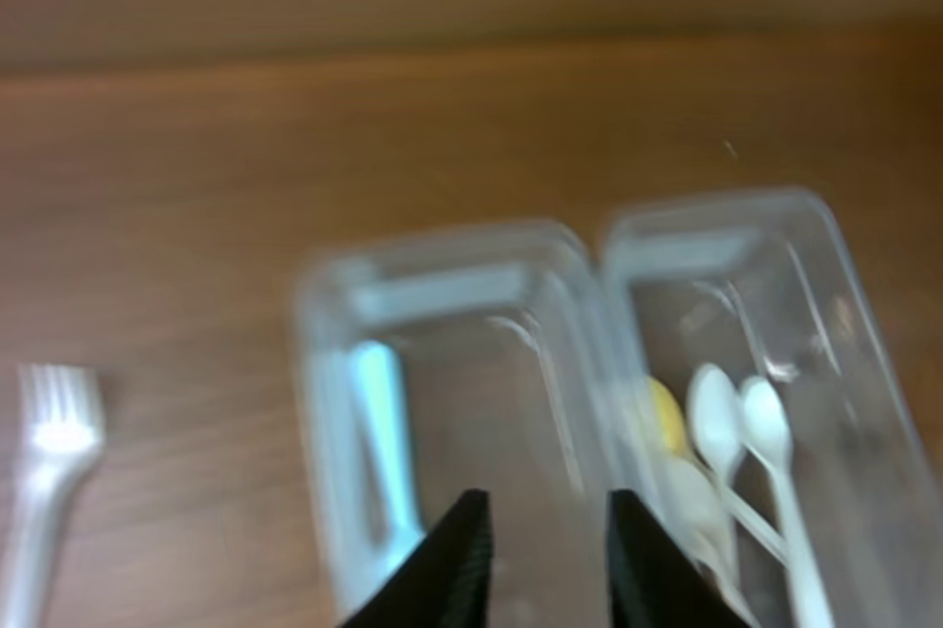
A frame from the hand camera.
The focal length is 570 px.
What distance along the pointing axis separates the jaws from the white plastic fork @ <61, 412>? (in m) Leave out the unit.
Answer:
0.173
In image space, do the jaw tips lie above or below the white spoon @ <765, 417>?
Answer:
Below.
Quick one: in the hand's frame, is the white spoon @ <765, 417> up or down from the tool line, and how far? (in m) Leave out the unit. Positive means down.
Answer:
0.140
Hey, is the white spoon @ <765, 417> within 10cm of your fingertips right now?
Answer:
No.
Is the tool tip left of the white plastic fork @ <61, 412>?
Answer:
No.
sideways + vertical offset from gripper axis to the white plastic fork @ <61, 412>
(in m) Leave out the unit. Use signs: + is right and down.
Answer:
-0.262, 0.105
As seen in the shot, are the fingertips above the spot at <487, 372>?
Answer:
No.
